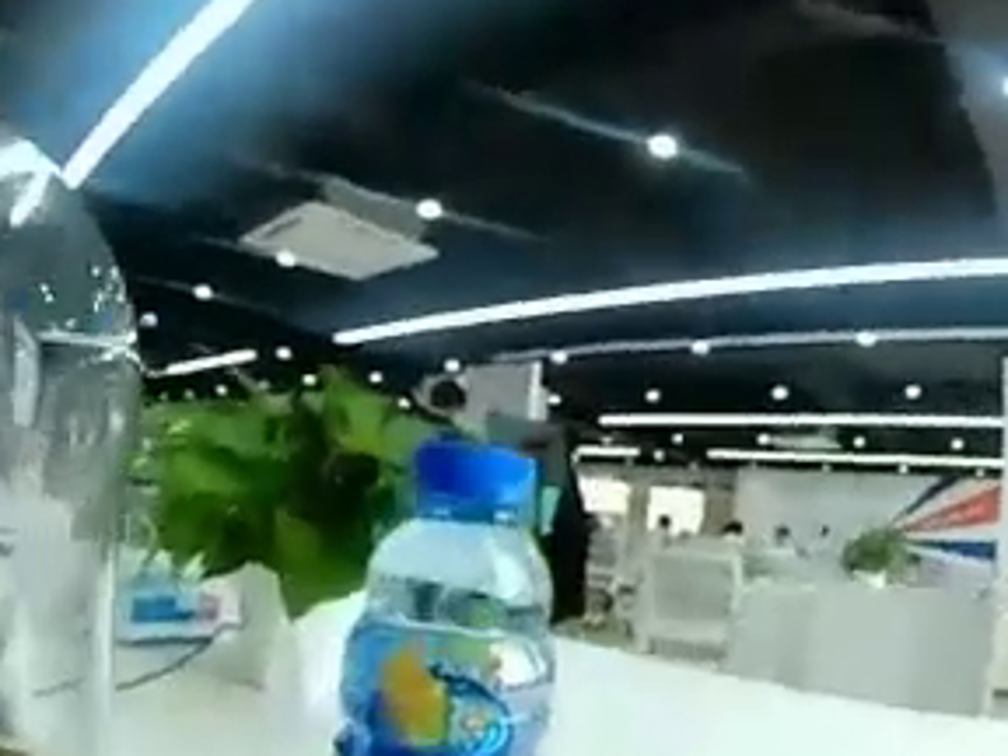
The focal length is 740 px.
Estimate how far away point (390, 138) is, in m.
3.35
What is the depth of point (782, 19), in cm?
225.3
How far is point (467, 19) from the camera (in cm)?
255.6
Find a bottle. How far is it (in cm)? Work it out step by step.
Location: (449, 656)
Endpoints: (344, 724), (540, 743)
Span in the image = sqrt((540 - 344)^2 + (743 - 724)^2) = 197 px
Real span: about 6.1 cm
Distance from the camera = focal length * real span / span in the image = 740 * 6.1 / 197 = 22.9 cm
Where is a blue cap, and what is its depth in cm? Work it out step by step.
Location: (481, 481)
Endpoints: (416, 469), (534, 486)
Span in the image = sqrt((534 - 416)^2 + (486 - 469)^2) = 119 px
Real span: about 3.8 cm
Distance from the camera = focal length * real span / span in the image = 740 * 3.8 / 119 = 23.6 cm
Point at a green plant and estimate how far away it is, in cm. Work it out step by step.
Location: (288, 481)
Endpoints: (224, 571), (308, 386)
Span in the image = sqrt((308 - 224)^2 + (571 - 386)^2) = 203 px
Real span: about 18.3 cm
Distance from the camera = focal length * real span / span in the image = 740 * 18.3 / 203 = 66.7 cm
